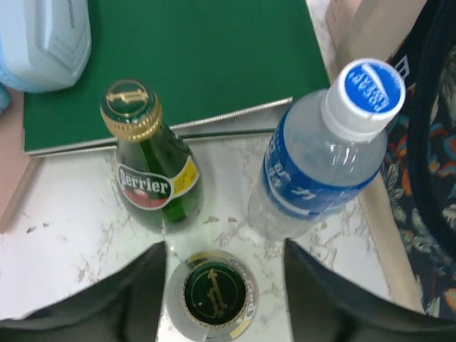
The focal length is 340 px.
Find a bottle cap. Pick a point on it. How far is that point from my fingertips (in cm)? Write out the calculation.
Where the fingertips would meet: at (224, 250), depth: about 14.9 cm
Bottle cap: at (130, 105), depth: about 15.5 cm
Forward = object depth - fingertip depth = 15.5 - 14.9 = 0.6 cm
Right of the fingertips: about -4.3 cm
Down from the fingertips: about -6.6 cm
Total distance = sqrt(forward^2 + right^2 + down^2) = sqrt(0.6^2 + (-4.3)^2 + (-6.6)^2) = 7.9 cm
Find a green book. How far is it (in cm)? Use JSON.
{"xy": [232, 58], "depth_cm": 31.2}
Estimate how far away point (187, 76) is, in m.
0.314
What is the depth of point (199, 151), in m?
0.353
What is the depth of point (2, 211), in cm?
30.2
